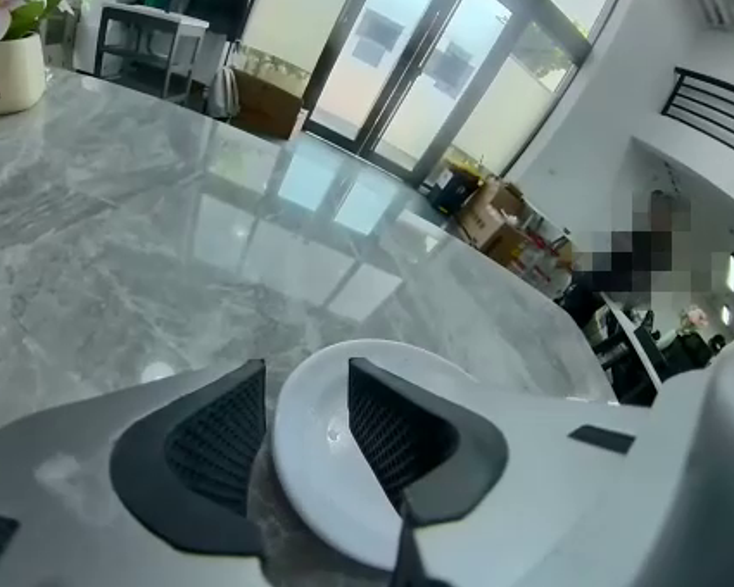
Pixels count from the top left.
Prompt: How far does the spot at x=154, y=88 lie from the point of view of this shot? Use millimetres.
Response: 1268 millimetres

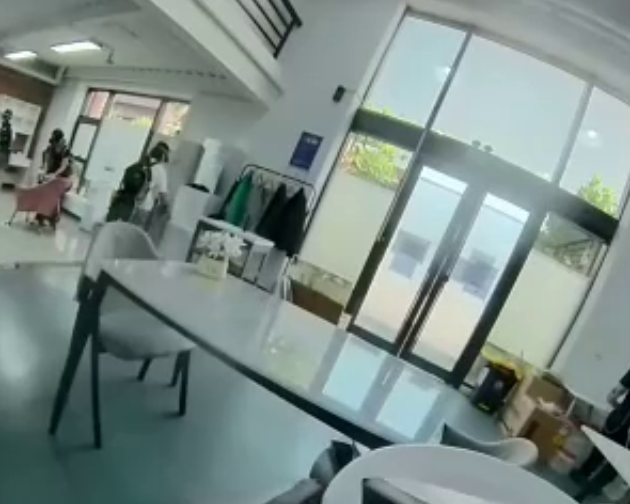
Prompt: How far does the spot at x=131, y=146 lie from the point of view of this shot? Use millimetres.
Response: 5199 millimetres

